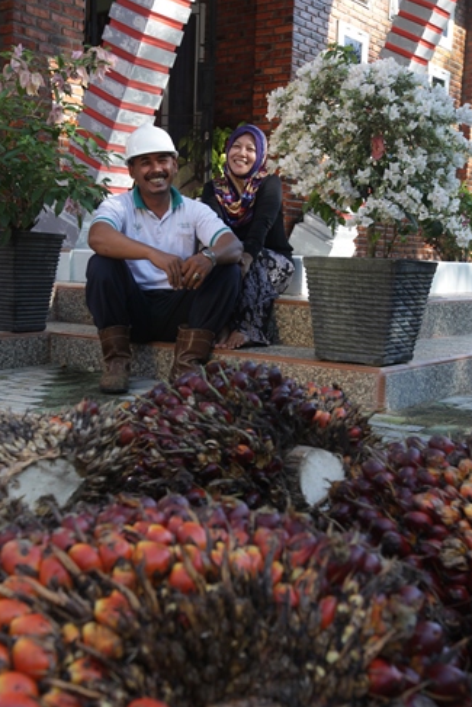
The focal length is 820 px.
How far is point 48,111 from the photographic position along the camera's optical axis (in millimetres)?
6094

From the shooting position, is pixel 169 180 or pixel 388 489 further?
pixel 169 180

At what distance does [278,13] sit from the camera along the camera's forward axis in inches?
377

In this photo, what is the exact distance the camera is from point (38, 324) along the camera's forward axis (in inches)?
221

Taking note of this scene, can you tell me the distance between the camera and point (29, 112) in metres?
5.50

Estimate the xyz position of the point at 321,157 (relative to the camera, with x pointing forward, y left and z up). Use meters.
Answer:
(4.17, -0.43, 0.99)

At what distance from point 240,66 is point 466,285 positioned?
3.95 meters

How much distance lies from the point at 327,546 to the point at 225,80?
33.5 feet

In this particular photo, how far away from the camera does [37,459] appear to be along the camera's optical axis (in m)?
1.40

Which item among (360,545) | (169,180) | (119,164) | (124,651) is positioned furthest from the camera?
(119,164)

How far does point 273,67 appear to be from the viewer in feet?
31.6

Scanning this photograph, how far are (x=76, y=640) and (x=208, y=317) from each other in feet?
12.6

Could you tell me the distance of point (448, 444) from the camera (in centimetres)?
144

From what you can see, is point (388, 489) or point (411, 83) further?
point (411, 83)

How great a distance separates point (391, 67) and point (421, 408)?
175 cm

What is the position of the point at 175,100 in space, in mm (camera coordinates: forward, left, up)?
(10649, 790, 3266)

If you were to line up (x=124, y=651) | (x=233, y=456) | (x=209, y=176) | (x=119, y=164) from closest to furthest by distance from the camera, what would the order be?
(x=124, y=651) < (x=233, y=456) < (x=119, y=164) < (x=209, y=176)

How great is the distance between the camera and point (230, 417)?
1613mm

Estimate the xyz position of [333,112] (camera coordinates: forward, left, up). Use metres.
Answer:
(4.10, -0.48, 1.20)

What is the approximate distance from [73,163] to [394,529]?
4.68 m

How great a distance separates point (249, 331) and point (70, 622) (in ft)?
14.4

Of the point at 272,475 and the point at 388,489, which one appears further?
the point at 272,475

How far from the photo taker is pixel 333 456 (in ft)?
5.48
